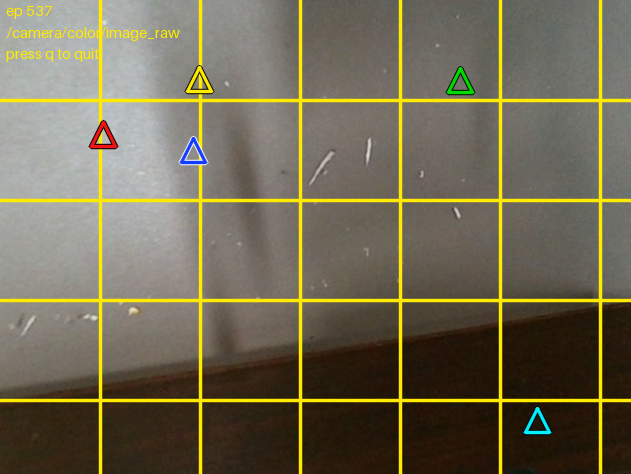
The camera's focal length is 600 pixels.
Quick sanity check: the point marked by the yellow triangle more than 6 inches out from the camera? Yes.
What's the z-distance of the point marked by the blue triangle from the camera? 9.5 inches.
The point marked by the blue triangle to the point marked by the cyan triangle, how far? 6.6 inches.
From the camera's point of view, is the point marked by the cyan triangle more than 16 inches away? No.
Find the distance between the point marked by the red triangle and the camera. 9.3 inches.
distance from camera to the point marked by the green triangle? 9.5 inches.
